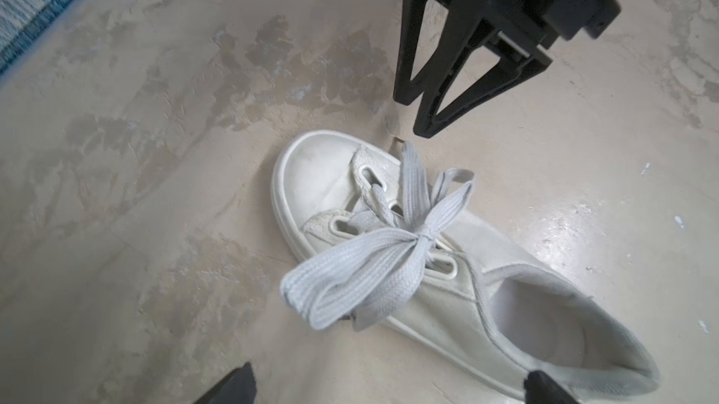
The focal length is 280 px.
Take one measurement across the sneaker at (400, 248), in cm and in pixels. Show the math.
Actual size ≈ 20.6 cm
Opposite edges: (272, 204), (622, 325)
Apparent size = √((622 - 272)² + (325 - 204)²) = 370 px
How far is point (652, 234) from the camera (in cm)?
24.0
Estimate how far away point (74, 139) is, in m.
0.24
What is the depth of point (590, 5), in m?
0.12
